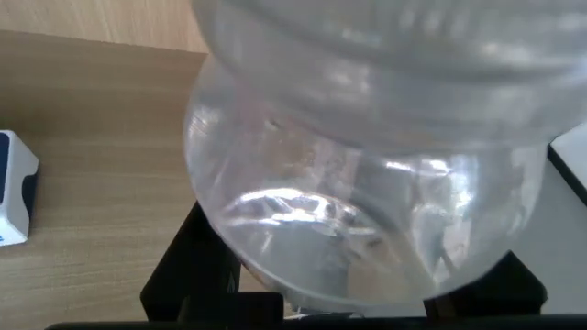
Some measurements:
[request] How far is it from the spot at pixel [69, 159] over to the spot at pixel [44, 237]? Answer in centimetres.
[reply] 10.8 cm
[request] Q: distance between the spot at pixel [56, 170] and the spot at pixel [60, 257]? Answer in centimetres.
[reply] 11.7 cm
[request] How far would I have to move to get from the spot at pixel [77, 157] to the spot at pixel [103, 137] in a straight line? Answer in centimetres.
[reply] 4.4 cm
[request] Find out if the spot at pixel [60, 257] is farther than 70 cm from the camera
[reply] No
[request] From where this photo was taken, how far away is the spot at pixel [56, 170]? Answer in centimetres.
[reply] 37.4 cm
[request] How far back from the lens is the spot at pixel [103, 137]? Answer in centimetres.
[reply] 42.0 cm
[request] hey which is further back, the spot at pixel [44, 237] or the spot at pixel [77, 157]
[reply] The spot at pixel [77, 157]
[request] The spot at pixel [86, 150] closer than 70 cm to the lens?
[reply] Yes
